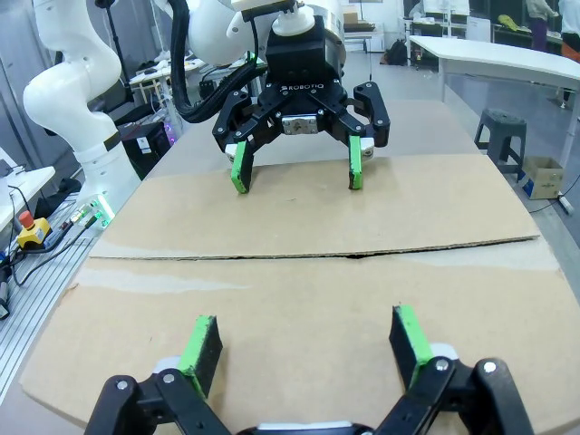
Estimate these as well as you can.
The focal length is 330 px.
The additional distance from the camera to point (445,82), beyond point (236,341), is 114.8 centimeters.
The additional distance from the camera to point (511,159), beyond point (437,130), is 111.1 centimeters.
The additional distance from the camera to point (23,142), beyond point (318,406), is 215.3 centimeters.
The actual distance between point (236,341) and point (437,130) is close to 54.8 centimeters.
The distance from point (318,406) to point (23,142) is 342.8 centimeters.
